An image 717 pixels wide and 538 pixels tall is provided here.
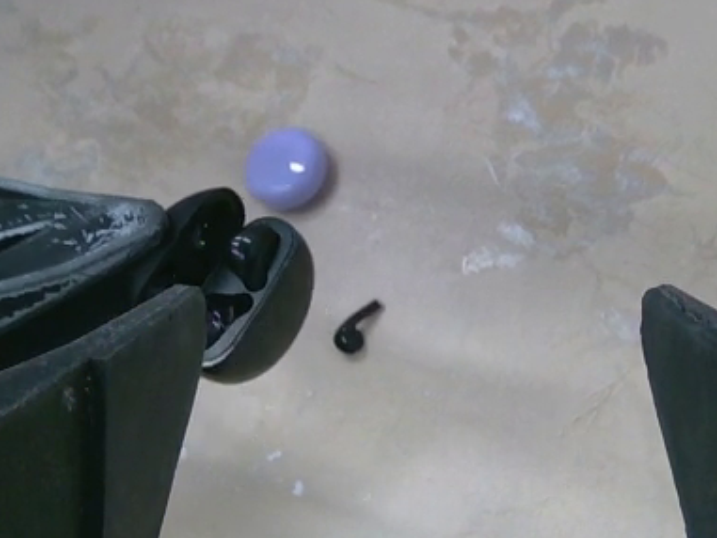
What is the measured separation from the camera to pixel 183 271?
0.213 m

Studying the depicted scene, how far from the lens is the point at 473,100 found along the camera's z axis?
1.389ft

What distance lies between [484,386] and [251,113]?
229 millimetres

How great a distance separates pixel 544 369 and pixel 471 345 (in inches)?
1.55

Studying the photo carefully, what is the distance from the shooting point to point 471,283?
390 mm

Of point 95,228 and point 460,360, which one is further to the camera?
point 460,360

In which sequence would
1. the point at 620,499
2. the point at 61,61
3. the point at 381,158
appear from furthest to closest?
the point at 61,61 > the point at 381,158 > the point at 620,499

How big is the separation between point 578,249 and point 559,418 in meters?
0.087

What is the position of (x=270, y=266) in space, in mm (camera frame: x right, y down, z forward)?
(-25, -1, 215)

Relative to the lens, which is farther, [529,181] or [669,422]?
[529,181]

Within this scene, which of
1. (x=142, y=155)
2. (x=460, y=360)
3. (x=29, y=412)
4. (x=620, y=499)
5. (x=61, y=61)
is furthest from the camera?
(x=61, y=61)

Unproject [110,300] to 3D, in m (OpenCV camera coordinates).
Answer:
(-0.068, 0.008, 0.213)

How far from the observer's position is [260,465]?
0.400 m

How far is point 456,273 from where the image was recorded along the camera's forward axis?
0.395 m

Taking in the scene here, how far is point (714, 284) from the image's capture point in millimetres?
348

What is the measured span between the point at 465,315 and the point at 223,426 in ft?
0.475

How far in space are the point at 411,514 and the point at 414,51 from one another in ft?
0.873

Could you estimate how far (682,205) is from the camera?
1.196ft

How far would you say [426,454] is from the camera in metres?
0.372

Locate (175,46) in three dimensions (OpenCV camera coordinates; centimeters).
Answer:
(-12.5, -15.4, 51.3)

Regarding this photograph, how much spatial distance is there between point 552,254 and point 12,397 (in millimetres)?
320

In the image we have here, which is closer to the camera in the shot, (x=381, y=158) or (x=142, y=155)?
(x=381, y=158)

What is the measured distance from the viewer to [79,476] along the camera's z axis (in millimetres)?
103
